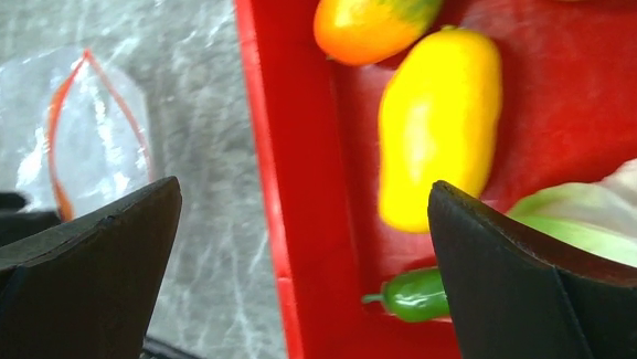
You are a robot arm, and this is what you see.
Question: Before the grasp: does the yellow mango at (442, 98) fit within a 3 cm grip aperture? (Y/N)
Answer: N.

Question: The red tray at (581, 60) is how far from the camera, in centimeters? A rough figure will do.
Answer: Approximately 24 cm.

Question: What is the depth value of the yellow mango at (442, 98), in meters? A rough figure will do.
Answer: Approximately 0.22 m.

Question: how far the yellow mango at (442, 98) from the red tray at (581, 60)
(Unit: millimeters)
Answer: Approximately 85 mm.

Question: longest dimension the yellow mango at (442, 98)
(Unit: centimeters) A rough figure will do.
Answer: Approximately 12 cm.

